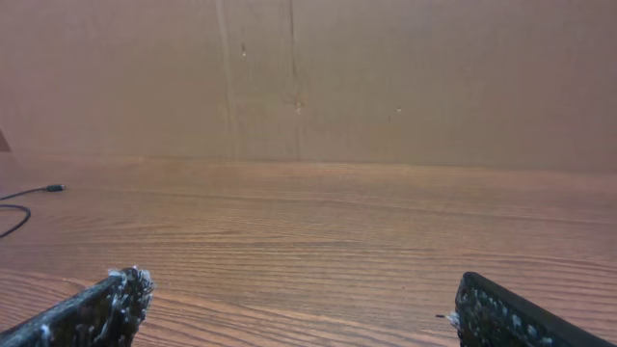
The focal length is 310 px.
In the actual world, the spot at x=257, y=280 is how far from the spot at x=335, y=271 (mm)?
Roughly 90 mm.
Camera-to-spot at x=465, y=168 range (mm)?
Roughly 580 mm.
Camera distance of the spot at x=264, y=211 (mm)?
Roughly 486 mm.
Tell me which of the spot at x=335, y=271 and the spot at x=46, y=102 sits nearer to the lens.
The spot at x=335, y=271.
